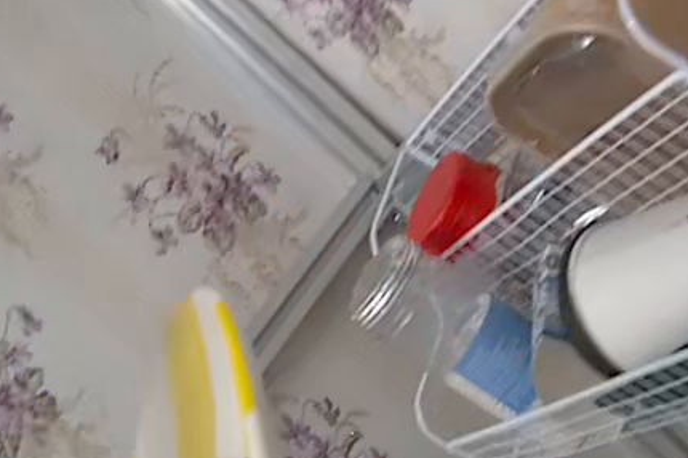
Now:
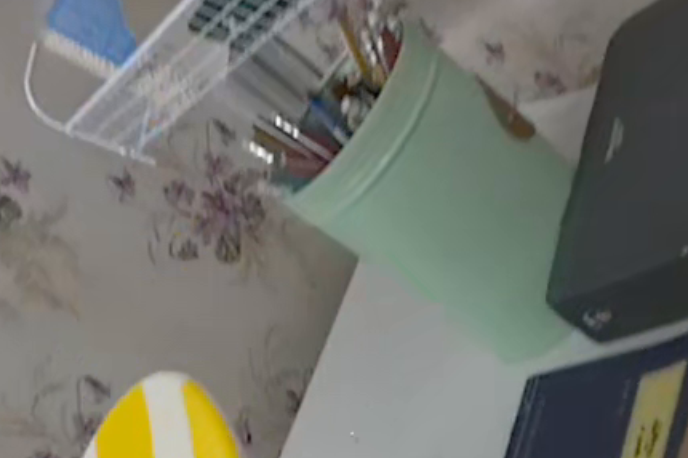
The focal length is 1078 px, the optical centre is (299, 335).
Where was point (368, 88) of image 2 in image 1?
out of view
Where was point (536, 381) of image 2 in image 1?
out of view
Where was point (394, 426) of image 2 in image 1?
out of view
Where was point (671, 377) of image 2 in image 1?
out of view
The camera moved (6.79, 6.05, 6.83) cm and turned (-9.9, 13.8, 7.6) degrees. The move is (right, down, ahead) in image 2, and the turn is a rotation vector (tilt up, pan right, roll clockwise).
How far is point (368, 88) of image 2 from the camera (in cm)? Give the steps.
In image 1: out of view, so can't triangulate
Depth: about 52.3 cm
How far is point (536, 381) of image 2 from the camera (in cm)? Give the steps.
In image 1: out of view, so can't triangulate
Depth: about 55.5 cm
